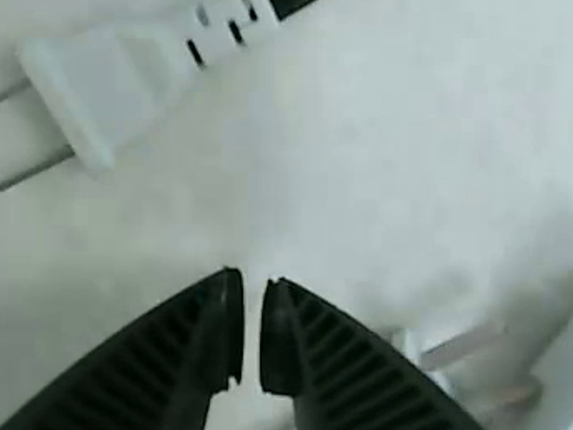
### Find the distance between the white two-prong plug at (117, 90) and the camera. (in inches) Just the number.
5.3

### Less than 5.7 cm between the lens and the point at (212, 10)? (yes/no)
No.

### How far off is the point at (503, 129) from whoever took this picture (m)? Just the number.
0.132

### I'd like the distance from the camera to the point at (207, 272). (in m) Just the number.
0.145

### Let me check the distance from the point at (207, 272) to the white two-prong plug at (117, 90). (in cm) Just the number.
3.8

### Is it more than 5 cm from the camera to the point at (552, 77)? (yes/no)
Yes.

